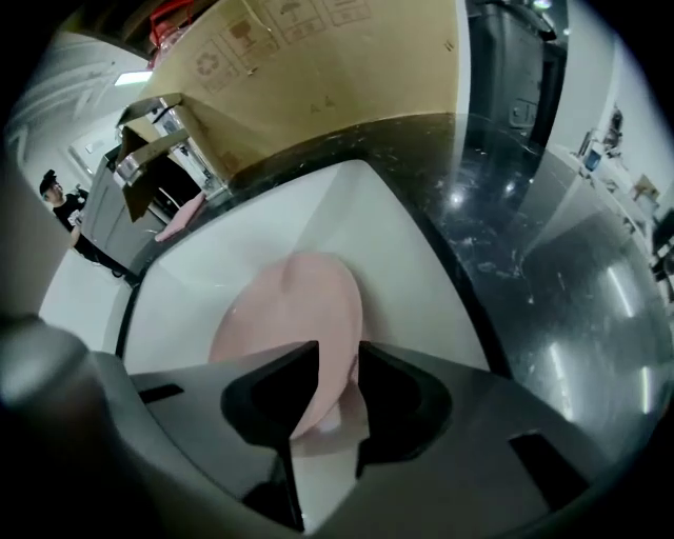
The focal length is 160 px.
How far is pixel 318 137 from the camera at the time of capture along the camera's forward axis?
0.691ft

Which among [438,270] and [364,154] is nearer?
[438,270]

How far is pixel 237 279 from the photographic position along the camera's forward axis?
0.25m

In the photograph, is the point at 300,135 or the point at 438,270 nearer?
the point at 438,270

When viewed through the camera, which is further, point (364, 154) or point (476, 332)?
point (364, 154)

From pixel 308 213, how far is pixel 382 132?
0.483 ft

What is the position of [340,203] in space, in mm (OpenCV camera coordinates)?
(3, -72, 178)

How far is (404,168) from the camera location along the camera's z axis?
11.0 cm

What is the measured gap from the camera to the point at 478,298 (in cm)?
5.2

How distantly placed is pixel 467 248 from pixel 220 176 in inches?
11.67

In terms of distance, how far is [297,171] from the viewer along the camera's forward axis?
0.537 ft

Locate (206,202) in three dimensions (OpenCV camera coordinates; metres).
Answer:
(-0.209, -0.100, 0.200)

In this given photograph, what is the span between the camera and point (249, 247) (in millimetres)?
228

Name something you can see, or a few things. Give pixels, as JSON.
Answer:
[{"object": "plate", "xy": [295, 315]}]

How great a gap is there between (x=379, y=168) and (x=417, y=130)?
110 mm

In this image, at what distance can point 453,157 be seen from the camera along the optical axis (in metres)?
0.10

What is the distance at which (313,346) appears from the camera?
0.297ft

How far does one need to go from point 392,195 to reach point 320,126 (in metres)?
0.20
